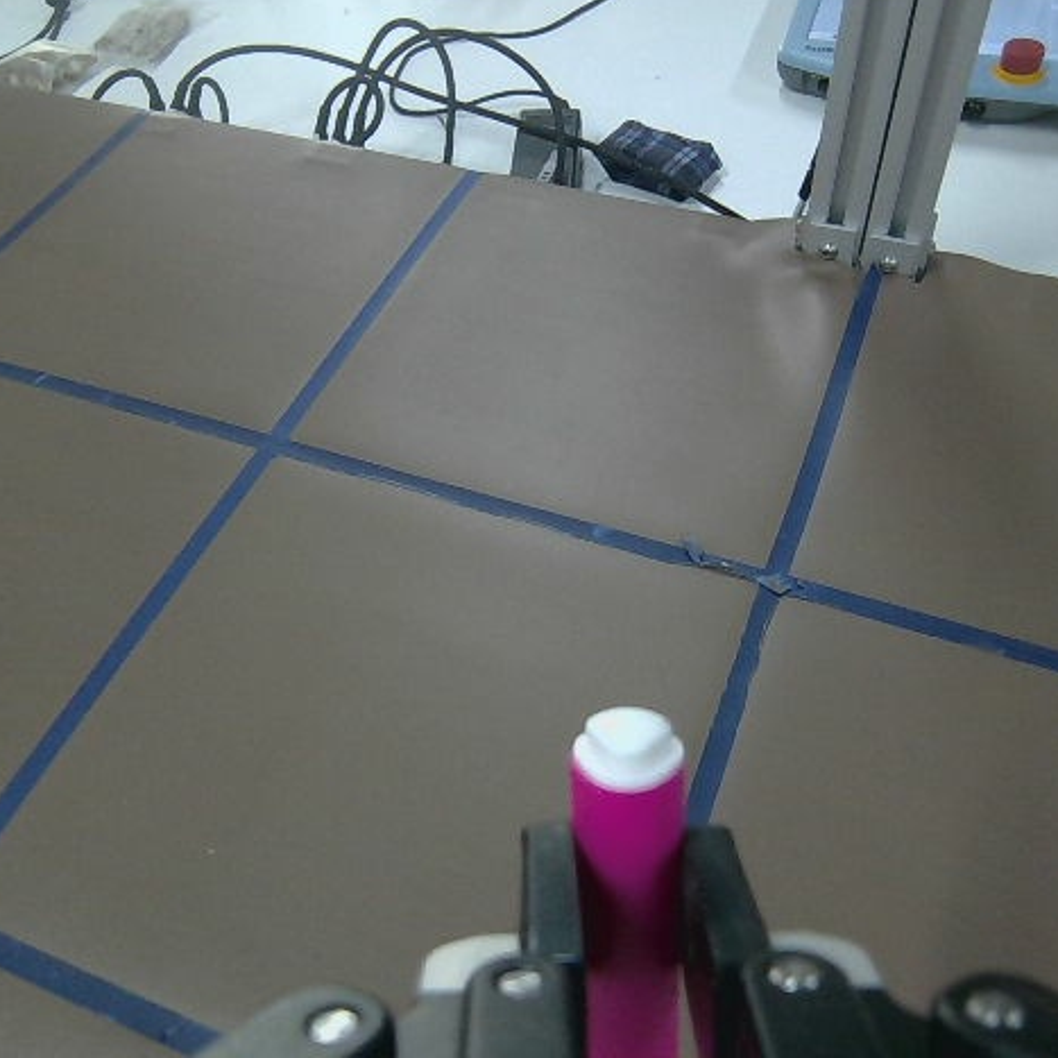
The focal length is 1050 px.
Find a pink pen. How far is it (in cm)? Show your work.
Position in the image: (626, 773)
Edges: (581, 882), (678, 882)
Size in pixels = 678 − 581 = 97 px
Actual size ≈ 1.4 cm
Depth = focal length × actual size / size in pixels = 1050 × 1.4 / 97 = 15.2 cm
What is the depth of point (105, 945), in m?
0.36
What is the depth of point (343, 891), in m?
0.37
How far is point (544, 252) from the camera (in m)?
0.59
